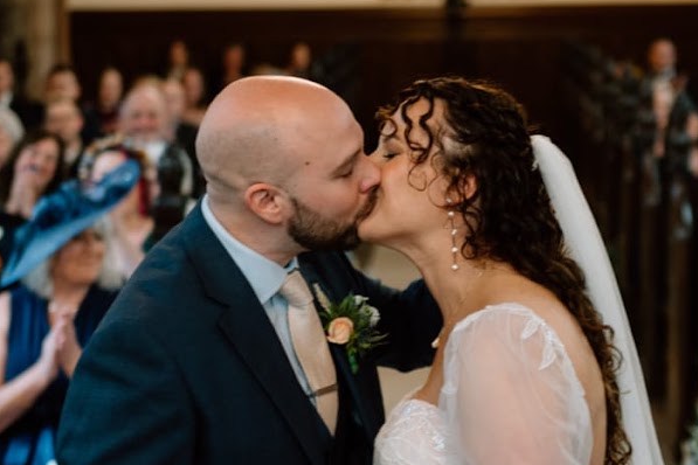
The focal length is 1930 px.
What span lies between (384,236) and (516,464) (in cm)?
38

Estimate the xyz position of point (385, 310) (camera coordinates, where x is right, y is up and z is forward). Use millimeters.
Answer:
(59, -126, 3124)

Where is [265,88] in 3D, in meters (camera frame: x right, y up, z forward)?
(-0.11, 0.19, 2.54)

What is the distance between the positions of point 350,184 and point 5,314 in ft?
7.61

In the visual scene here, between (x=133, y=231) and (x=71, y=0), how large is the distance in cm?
1484

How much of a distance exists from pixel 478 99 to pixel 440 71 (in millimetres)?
17438

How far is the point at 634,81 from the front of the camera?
11.0 meters

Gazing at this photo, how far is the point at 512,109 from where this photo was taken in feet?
8.77

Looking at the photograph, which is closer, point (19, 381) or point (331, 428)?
point (331, 428)

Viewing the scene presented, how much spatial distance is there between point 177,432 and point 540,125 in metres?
0.84

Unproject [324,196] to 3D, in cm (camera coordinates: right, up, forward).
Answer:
(-3, 5, 253)

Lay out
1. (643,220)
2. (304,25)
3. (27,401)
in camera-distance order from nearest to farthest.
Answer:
(27,401) < (643,220) < (304,25)

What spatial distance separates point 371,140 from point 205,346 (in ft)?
27.6

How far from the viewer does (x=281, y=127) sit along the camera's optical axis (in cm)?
250

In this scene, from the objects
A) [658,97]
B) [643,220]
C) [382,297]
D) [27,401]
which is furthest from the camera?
[658,97]

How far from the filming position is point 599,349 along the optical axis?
105 inches

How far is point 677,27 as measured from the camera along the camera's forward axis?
2016cm

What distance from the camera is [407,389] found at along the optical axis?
8710mm

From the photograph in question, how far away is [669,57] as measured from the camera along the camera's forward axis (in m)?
17.2

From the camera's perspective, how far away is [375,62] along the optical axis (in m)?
20.3

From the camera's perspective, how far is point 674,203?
23.8ft

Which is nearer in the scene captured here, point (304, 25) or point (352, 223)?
point (352, 223)

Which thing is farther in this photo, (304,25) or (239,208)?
(304,25)
